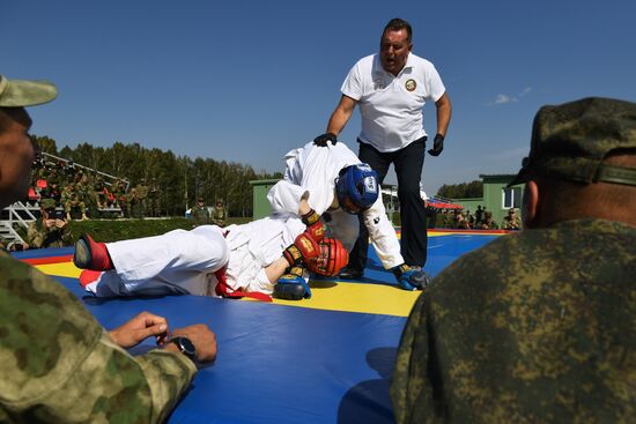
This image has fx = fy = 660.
From where this photo was taken, how far away is the blue helmet at (x=356, y=187)? Answer in metres. Tell me briefly.
Depth: 4.05 m.
From where this photo was taken, how far away is the red helmet at (x=328, y=258)? Answer in metres. Tell me briefly.
Depth: 4.06 m.
From where this photo was taken, how far away is the black trousers at (x=406, y=198)? Answer in metres. Tell me briefly.
Depth: 4.64 m.
From where this photo was taken, how far away is point (x=135, y=269)? Answer in metres. Tell me briefly.
Depth: 3.49 m.
From where this photo was taken, how far away is point (x=538, y=296)? Answer in metres. Tell me briefly.
Depth: 1.96 m.
From where this photo was taken, how far away is point (x=401, y=72)? Answer in metres. Tell me briefly.
Depth: 4.70 m.
What's the camera depth reading for point (x=526, y=260)? Answer in metres. Tell me briefly.
Maybe 1.98 m.
